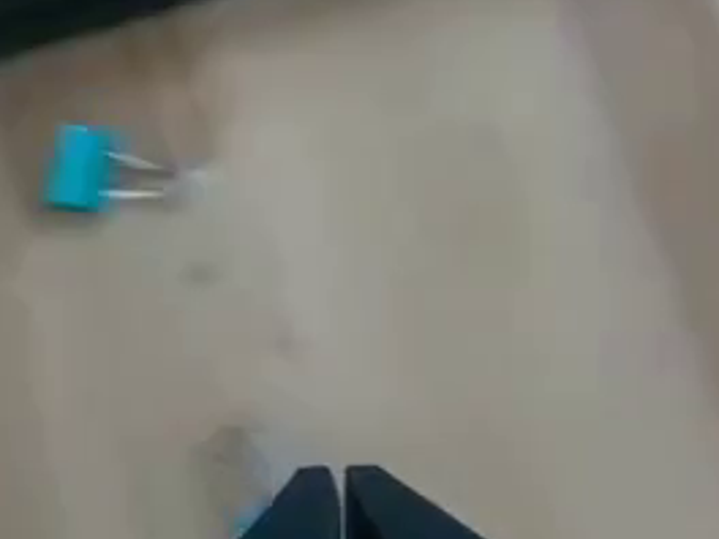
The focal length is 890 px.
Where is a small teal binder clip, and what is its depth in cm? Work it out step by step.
Location: (91, 161)
Endpoints: (50, 168), (175, 168)
Apparent size = 175 - 50 = 125 px
True size ≈ 2.3 cm
Distance = focal length × true size / apparent size = 890 × 2.3 / 125 = 16.4 cm
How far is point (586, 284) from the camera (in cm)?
15.1
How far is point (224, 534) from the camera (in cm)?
14.9
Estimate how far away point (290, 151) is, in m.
0.163
